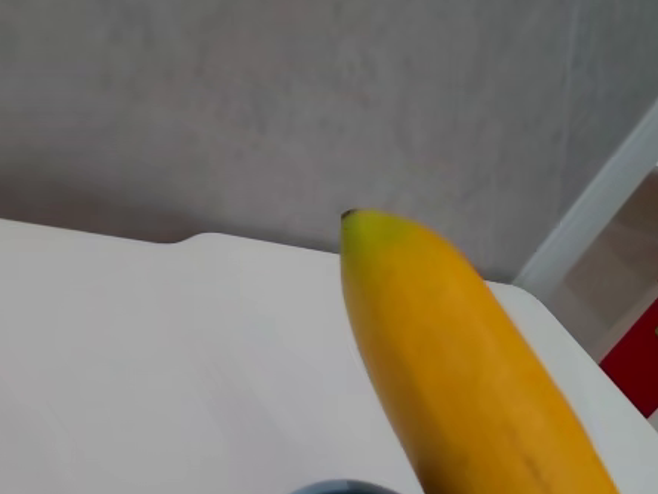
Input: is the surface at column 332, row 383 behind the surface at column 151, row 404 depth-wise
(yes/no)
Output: yes
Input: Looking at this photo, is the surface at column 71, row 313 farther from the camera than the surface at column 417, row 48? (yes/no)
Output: no
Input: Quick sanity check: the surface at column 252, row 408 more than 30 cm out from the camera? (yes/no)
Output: yes
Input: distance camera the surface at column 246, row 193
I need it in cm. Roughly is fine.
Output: 63 cm
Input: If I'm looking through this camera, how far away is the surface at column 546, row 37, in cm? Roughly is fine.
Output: 66 cm
